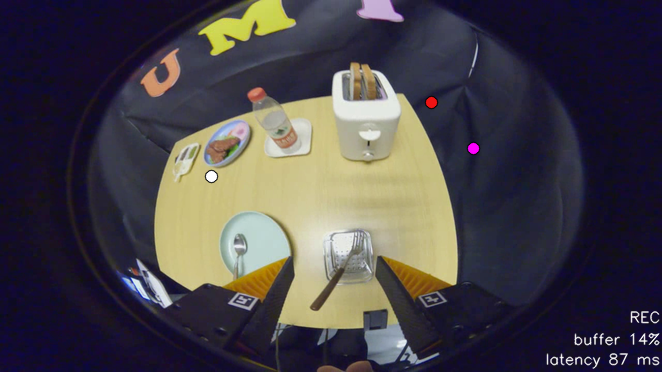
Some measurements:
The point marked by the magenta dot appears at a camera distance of 51.0 centimeters.
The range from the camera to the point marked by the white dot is 43.4 centimeters.
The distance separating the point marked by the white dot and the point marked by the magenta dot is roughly 102.0 centimeters.
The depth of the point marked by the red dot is 55.7 centimeters.
